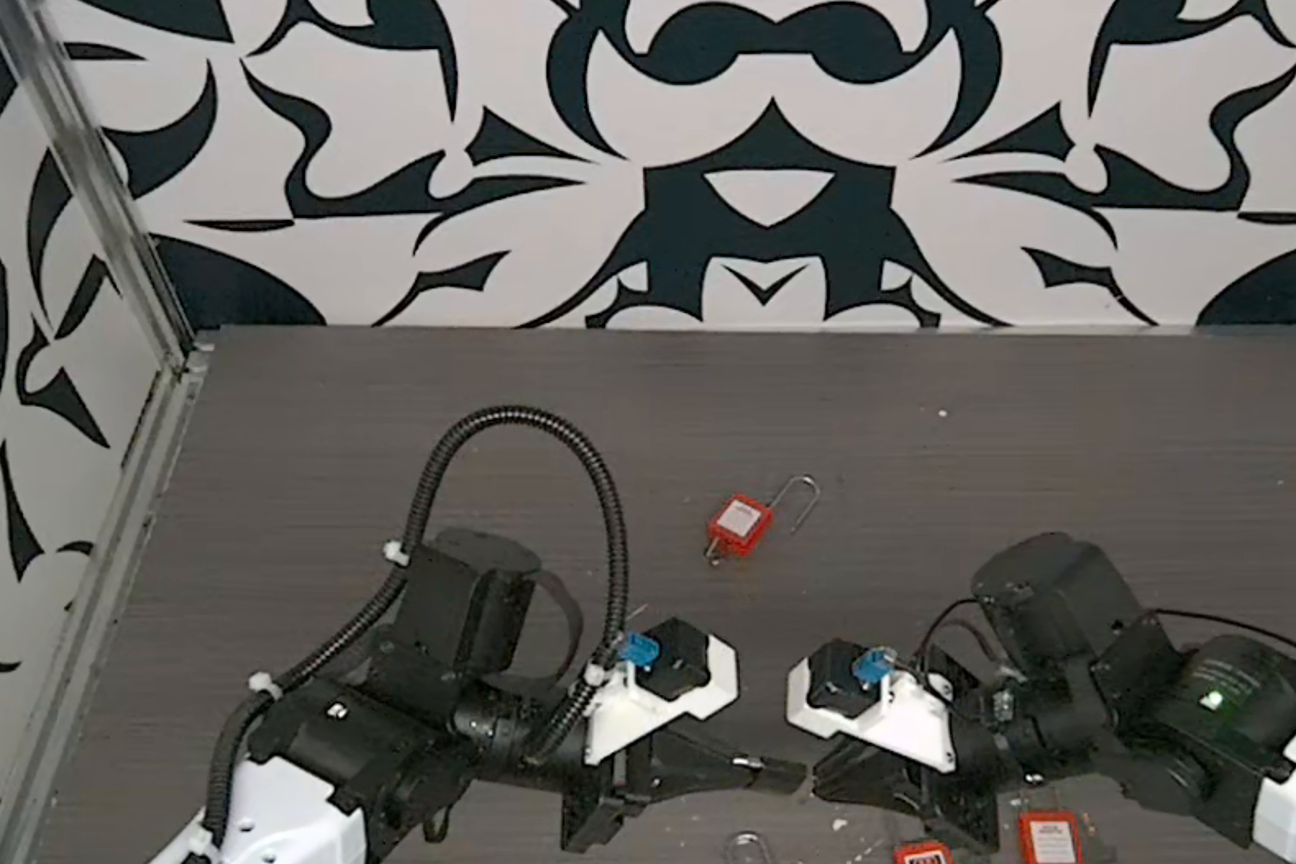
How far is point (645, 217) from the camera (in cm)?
118.4
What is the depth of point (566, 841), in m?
0.670
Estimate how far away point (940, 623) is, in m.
0.654
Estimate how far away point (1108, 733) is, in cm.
58.0
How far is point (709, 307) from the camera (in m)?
1.268
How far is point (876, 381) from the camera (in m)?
1.236
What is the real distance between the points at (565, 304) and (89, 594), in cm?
51.7
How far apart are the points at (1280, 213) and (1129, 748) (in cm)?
82.6
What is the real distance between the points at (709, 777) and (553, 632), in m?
0.142
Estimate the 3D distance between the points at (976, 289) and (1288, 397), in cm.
31.8
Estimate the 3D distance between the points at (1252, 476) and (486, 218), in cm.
74.9
